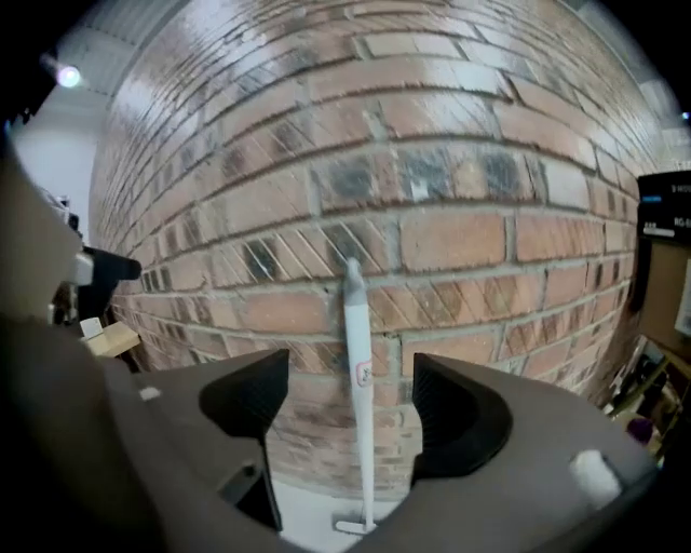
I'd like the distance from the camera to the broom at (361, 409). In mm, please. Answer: Roughly 120 mm.
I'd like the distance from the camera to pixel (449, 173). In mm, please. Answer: Roughly 117 mm.
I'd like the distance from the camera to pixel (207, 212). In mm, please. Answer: Roughly 167 mm.
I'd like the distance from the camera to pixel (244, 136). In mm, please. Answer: Roughly 138 mm.
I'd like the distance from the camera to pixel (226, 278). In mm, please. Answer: Roughly 181 mm.
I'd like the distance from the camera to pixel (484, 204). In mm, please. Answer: Roughly 116 mm.
